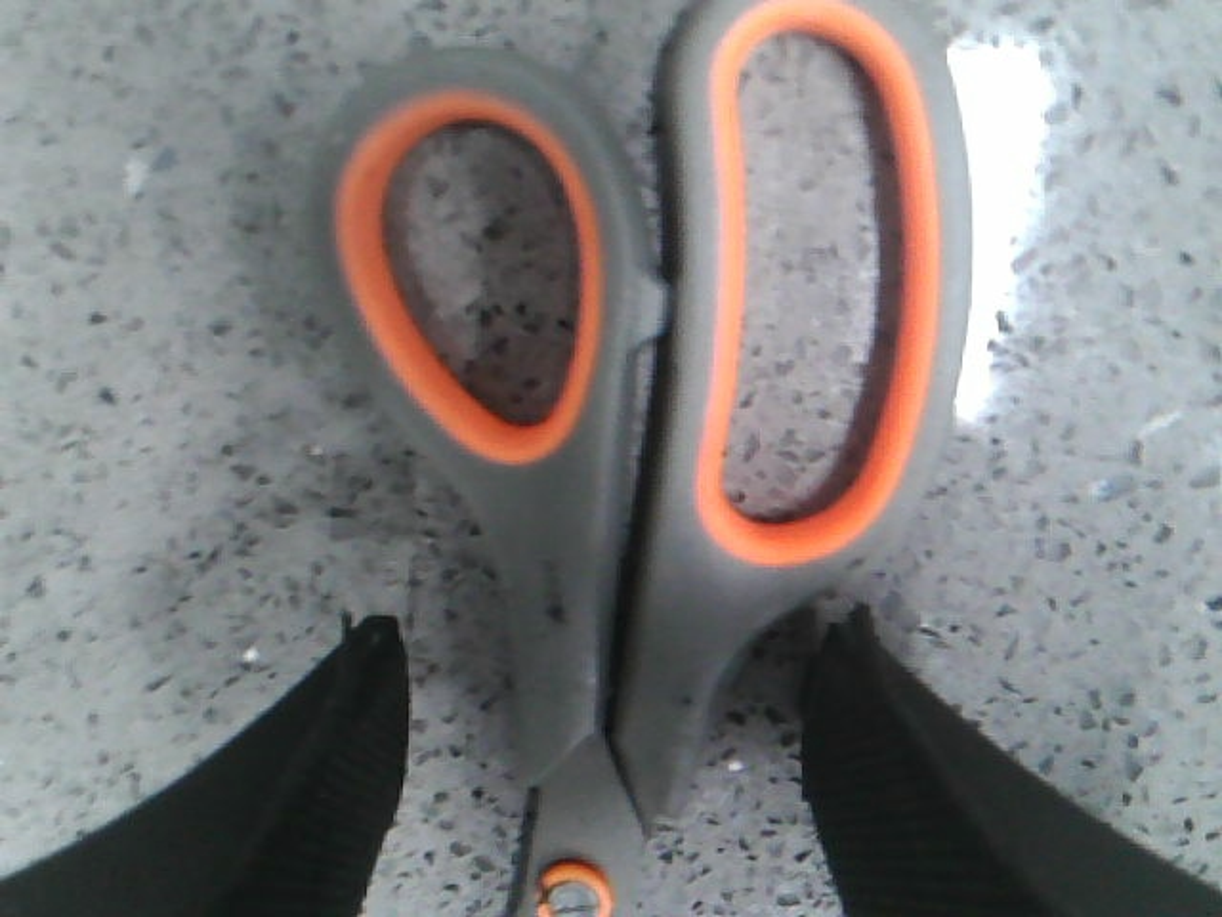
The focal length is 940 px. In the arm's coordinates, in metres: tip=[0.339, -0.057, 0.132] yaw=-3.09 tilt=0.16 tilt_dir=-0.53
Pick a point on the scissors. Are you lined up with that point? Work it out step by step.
Scissors: at (642, 587)
Going straight down, the gripper lands at: (613, 667)
Error right in the picture: about 0.004 m
Error up in the picture: about 0.011 m
Picture right, in the arm's axes = (cos(yaw), sin(yaw)) = (cos(-3.09), sin(-3.09)) = (-0.999, -0.052)
Picture up, in the arm's axes = (-sin(yaw), cos(yaw)) = (0.052, -0.999)
Move = error right * picture right + error up * picture up = 0.004 * (-0.999, -0.052) + 0.011 * (0.052, -0.999) = (-0.003, -0.011) m
New position = tip + move = (0.339, -0.057) + (-0.003, -0.011) = (0.336, -0.068) m
Length of the move = sqrt((-0.003)^2 + (-0.011)^2) = 0.011 m
Lined up (within 0.02 m)? 0.011 < 0.02, so yes
